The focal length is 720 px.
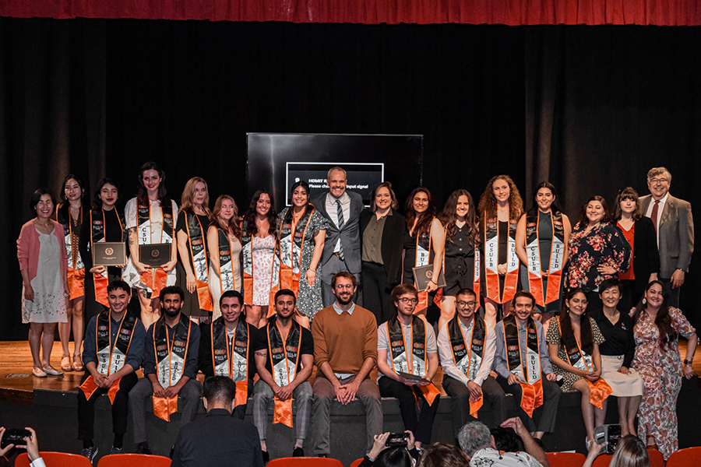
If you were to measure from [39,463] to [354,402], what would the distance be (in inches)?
77.8

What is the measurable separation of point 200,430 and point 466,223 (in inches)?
111

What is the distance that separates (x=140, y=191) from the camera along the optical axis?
5.14 meters

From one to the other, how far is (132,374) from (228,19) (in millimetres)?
3082

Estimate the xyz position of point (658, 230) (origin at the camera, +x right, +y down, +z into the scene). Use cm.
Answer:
(239, -2, 561)

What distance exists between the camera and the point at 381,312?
5.16m

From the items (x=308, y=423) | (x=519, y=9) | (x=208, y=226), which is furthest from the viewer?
(x=519, y=9)

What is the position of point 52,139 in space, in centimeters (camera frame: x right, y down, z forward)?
(-270, -85, 656)

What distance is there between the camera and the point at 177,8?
19.4 ft

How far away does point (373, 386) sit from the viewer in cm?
438

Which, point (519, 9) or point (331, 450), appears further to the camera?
point (519, 9)

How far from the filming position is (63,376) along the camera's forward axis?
4.95m

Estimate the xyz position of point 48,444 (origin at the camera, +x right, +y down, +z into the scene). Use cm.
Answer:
(-189, 133, 455)

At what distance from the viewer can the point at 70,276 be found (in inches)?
204

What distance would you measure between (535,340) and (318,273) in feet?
5.15

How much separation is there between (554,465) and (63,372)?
11.3 feet

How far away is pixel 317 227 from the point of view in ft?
16.8

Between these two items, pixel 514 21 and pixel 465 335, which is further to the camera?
pixel 514 21

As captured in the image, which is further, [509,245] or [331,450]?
[509,245]

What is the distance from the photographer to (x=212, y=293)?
515cm

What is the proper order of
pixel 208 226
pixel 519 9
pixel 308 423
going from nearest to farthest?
pixel 308 423, pixel 208 226, pixel 519 9

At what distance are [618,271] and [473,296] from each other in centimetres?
125

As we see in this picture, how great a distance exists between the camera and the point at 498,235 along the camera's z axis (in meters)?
5.19
